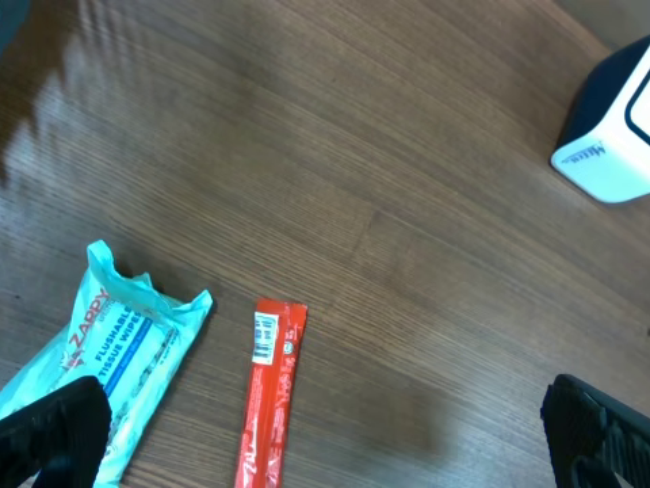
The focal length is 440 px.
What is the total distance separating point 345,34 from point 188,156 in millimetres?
159

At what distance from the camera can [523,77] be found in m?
0.40

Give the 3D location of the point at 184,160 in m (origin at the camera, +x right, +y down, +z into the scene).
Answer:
(-0.094, -0.056, 0.295)

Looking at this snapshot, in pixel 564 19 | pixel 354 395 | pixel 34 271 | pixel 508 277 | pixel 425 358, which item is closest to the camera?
pixel 34 271

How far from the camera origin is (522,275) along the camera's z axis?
0.38 m

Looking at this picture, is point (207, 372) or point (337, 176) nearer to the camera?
point (207, 372)

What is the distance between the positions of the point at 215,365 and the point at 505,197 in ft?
0.90

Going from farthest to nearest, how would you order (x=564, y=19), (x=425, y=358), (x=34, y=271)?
(x=564, y=19) → (x=425, y=358) → (x=34, y=271)

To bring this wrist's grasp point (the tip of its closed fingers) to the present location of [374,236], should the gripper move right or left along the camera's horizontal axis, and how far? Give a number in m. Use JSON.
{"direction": "right", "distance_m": 0.038}

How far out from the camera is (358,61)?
346 mm

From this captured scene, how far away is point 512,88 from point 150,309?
0.35m

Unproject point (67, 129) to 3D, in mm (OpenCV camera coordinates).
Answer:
(-161, -71, 273)

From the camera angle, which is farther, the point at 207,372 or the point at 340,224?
the point at 340,224

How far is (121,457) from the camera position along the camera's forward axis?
246 mm

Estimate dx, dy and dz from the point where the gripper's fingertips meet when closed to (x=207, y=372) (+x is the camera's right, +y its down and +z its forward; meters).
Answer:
(-0.076, 0.049, 0.190)

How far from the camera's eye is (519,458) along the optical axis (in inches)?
14.07

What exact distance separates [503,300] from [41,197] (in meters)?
0.35

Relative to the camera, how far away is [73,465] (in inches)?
3.31

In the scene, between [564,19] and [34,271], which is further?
[564,19]

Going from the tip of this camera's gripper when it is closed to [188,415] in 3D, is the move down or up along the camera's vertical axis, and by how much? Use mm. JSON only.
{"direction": "down", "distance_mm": 75}

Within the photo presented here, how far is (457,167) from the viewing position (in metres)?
0.37

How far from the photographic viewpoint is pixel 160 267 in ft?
0.93

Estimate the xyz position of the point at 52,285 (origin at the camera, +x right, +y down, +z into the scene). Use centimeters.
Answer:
(-16.3, 2.5, 26.2)

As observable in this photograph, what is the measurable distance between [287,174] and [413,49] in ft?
0.52

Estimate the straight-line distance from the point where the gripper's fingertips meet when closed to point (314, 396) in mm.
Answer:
224

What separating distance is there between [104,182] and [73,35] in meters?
0.10

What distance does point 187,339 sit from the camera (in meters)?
0.26
